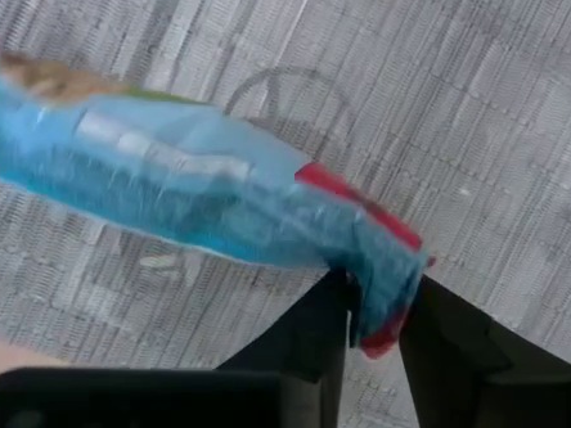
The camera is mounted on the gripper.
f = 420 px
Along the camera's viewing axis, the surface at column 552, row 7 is 5.8 in out.
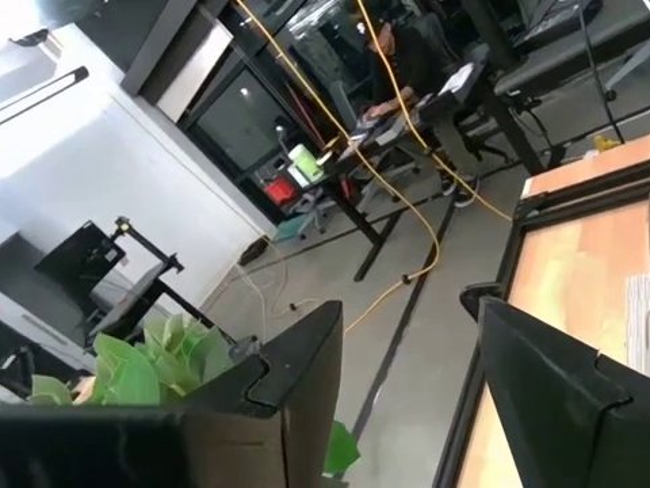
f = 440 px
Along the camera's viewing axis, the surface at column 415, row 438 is 71.9 in out.
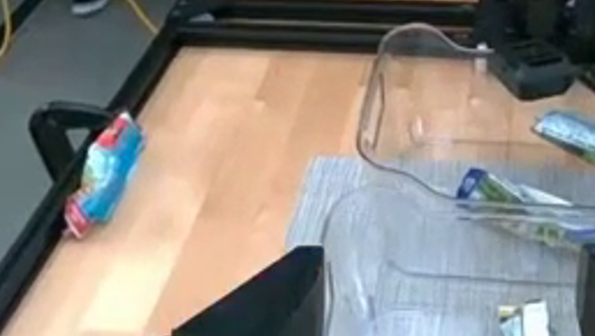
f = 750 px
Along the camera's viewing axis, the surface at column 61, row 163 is 27.9 in out.
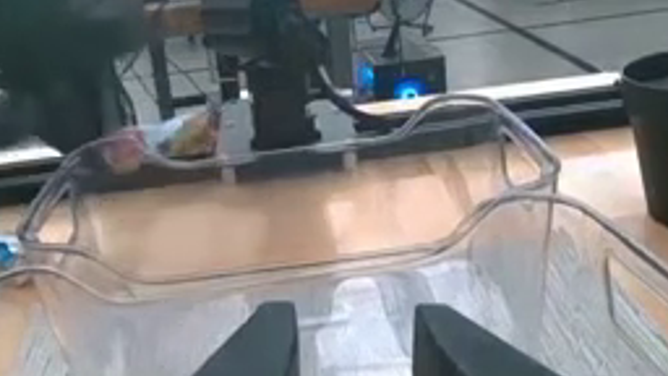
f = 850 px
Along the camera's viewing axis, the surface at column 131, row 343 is 18.4 in out.
